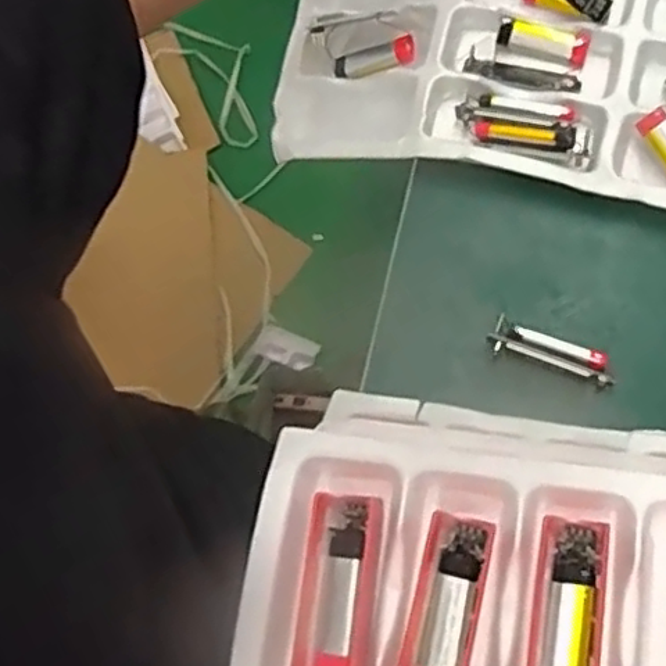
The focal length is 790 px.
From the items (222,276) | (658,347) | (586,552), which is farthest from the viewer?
(222,276)

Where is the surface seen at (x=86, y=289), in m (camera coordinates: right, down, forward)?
(-0.380, -0.075, 1.332)

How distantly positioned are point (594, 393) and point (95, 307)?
3.476ft

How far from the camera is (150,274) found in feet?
4.385

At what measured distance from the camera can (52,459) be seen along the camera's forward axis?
18.12 inches

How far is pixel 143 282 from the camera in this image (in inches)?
52.53

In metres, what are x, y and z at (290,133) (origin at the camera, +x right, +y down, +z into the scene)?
(-0.026, -0.128, 0.507)

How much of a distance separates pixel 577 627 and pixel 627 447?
0.313 ft

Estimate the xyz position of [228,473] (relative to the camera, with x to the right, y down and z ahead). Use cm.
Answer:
(-5.7, 7.9, 47.9)

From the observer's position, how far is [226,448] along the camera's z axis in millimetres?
480

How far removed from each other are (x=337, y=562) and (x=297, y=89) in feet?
0.998

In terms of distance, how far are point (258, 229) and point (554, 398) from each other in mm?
962

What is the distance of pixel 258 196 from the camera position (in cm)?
131.9

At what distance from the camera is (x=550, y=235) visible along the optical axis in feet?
1.444

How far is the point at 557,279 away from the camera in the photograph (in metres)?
0.428

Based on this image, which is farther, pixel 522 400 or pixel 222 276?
pixel 222 276

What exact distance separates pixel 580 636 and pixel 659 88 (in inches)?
12.15

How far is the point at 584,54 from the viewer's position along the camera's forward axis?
0.452 meters

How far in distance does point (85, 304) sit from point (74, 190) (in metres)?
1.069

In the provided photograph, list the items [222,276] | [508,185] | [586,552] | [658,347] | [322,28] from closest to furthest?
[586,552], [658,347], [508,185], [322,28], [222,276]

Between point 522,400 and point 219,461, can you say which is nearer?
point 522,400

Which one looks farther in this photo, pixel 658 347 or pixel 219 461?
pixel 219 461

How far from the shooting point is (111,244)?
1332 mm
